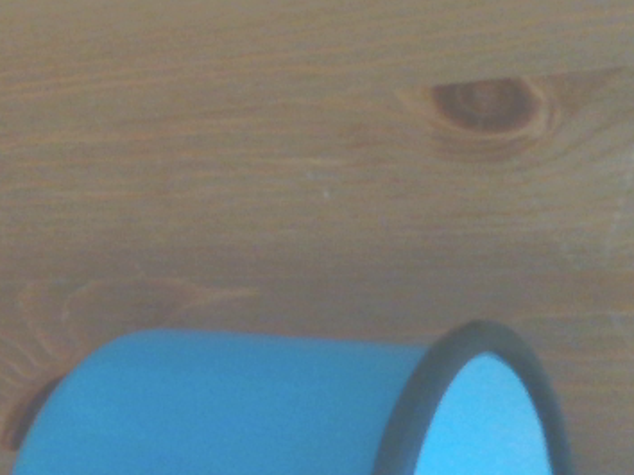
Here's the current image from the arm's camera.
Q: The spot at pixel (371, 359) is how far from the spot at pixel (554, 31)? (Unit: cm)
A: 10.3
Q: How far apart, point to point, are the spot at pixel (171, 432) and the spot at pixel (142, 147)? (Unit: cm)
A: 12.5
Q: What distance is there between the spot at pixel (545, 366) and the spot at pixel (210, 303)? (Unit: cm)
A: 8.5
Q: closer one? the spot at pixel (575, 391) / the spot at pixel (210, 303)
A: spot at pixel (575, 391)
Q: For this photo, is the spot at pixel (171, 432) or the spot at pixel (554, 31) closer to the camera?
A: spot at pixel (171, 432)
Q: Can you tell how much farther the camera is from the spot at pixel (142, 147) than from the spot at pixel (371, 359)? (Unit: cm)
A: 10.4
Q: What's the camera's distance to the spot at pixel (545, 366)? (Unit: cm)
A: 23.7
